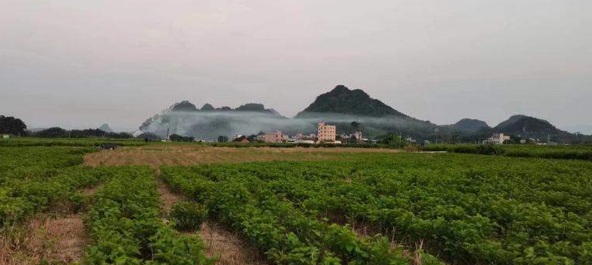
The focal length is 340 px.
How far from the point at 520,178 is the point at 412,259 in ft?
44.9

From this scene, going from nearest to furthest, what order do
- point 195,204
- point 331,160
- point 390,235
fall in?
point 390,235, point 195,204, point 331,160

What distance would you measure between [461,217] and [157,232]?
6.42 metres

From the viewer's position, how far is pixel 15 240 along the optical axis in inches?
247

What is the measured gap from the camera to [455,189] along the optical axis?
12683 millimetres

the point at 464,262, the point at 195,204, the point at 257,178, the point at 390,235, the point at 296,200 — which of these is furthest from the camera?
the point at 257,178

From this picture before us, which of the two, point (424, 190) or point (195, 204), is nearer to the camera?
point (195, 204)

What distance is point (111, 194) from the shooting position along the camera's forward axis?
9.71 metres

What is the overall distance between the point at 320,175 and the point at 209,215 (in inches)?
361

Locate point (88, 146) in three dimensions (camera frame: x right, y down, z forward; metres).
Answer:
(-36.73, 2.45, 59.95)

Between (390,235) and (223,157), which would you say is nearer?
(390,235)

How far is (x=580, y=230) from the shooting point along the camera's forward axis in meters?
6.61

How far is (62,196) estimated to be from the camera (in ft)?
33.1

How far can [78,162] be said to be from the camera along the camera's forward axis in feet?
94.7

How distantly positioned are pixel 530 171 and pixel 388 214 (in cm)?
1582

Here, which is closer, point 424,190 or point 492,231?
point 492,231

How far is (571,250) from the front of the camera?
5.30m

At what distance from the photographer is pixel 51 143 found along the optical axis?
62.5 meters

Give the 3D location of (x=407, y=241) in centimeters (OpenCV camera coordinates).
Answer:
(242, 236, 743)

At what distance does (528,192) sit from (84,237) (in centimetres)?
1356

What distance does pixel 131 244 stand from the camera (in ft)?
18.5

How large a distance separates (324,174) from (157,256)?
13173 mm

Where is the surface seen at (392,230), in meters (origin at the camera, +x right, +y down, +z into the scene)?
(2.19, 2.22, 7.75)
